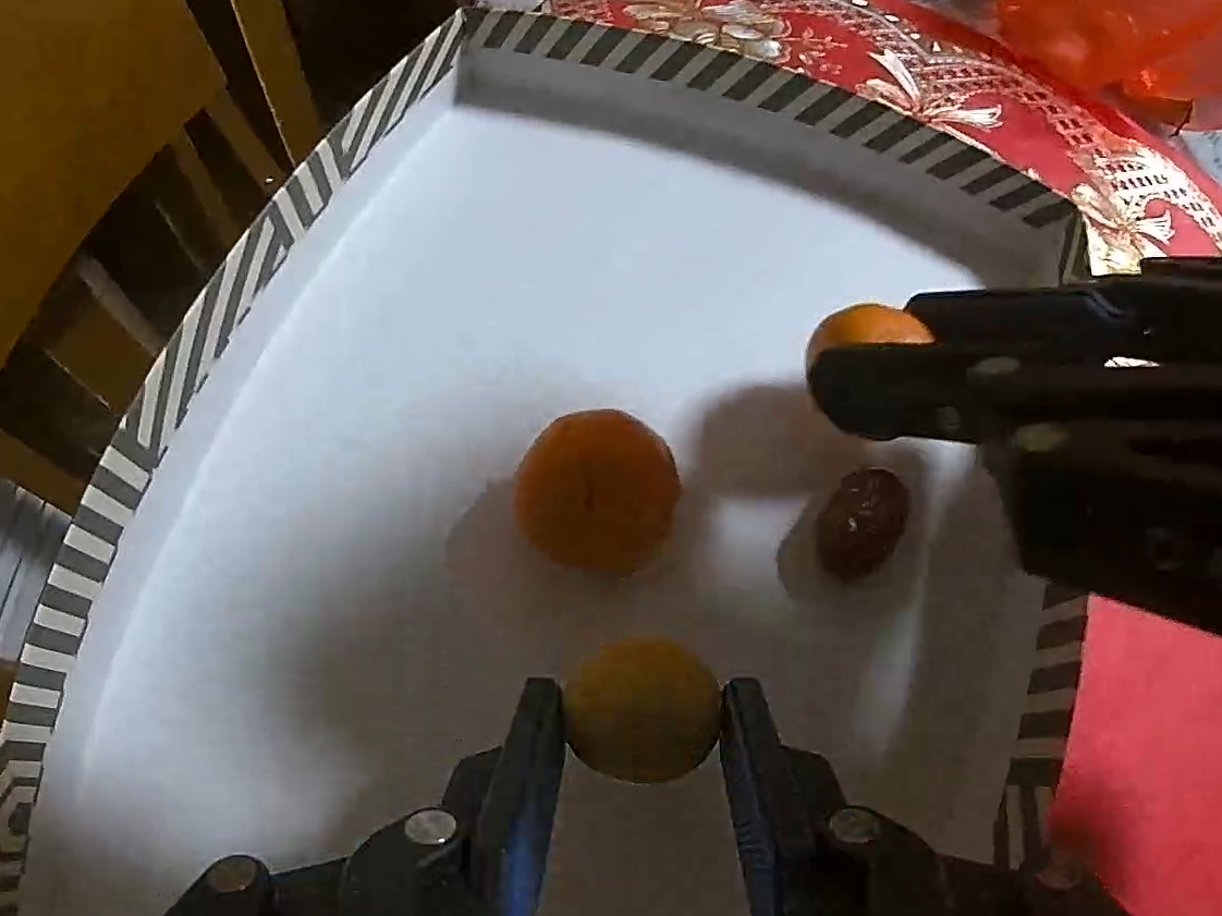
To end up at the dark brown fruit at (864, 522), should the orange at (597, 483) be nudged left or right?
right
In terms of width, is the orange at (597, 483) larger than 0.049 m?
No.
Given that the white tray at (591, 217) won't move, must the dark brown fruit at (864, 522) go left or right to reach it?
left
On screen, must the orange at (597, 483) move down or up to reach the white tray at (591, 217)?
up
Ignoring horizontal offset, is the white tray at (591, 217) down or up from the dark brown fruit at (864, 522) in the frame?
up
